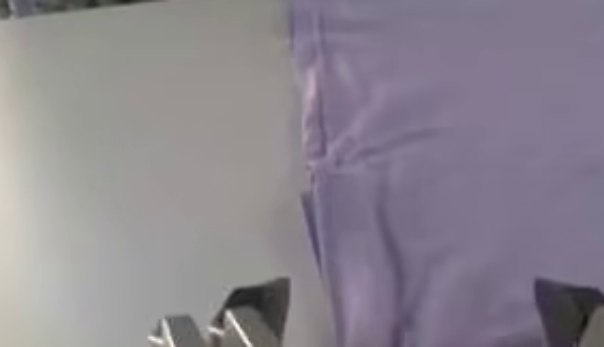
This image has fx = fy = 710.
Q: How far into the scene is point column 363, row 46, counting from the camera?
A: 44.5 centimetres.
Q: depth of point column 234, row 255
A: 29.2 centimetres.
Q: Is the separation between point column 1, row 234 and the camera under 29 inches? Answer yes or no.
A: Yes.
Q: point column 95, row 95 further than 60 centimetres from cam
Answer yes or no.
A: No.
